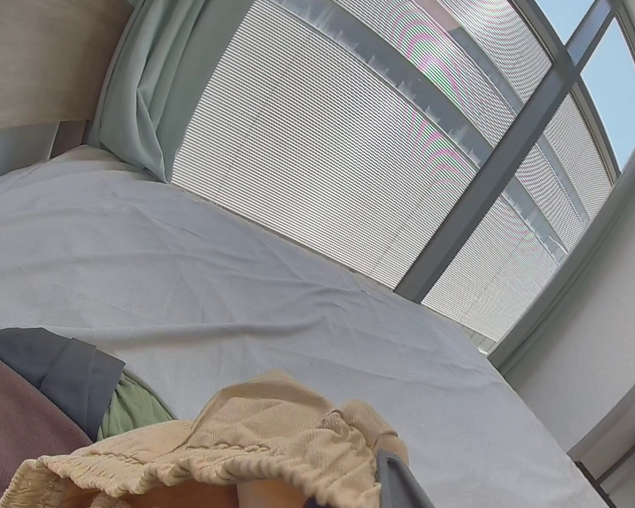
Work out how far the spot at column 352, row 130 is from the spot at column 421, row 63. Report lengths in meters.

0.440 m

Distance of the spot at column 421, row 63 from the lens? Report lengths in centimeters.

111.6 cm

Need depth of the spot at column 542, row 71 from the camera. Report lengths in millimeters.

1218 mm

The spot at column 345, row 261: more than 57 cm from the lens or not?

yes

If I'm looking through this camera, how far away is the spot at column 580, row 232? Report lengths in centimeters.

159.8 cm

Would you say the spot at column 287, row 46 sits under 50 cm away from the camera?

no

